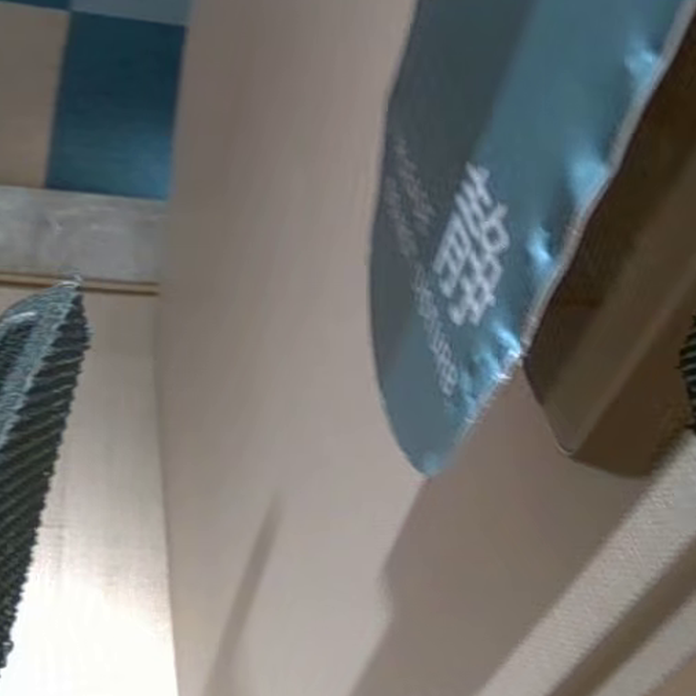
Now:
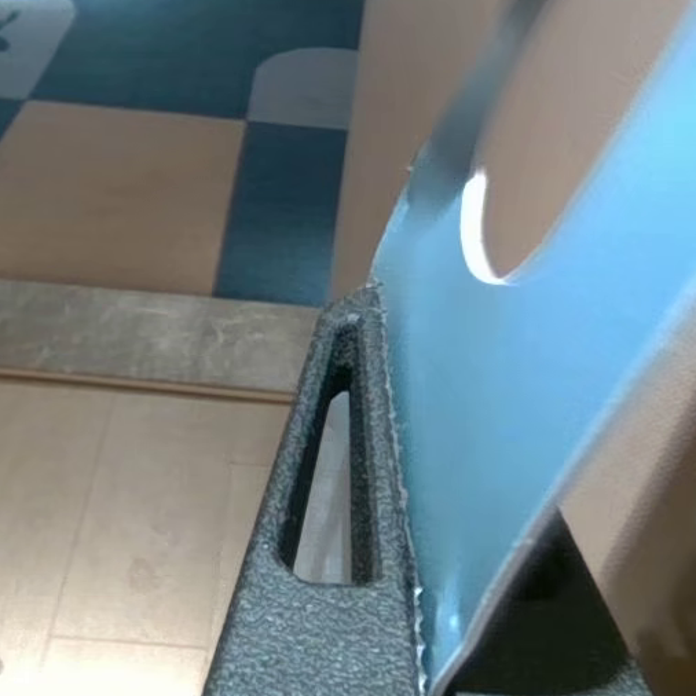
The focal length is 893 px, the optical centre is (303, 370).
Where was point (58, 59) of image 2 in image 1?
out of view
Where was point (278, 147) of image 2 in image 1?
[106, 39]
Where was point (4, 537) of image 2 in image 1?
out of view
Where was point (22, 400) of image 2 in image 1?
out of view
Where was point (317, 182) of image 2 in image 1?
[146, 75]
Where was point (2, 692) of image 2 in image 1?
out of view
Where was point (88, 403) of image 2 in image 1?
out of view
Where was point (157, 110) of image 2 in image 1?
out of view
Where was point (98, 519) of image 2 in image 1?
out of view
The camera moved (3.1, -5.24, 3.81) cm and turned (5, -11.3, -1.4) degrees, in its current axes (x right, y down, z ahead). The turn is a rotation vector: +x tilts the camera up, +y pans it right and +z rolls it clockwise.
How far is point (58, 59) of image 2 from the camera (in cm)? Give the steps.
Same point in image 1: out of view, so can't triangulate
Depth ≈ 222.5 cm
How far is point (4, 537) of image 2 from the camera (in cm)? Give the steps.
Same point in image 1: out of view, so can't triangulate
Depth ≈ 120.7 cm
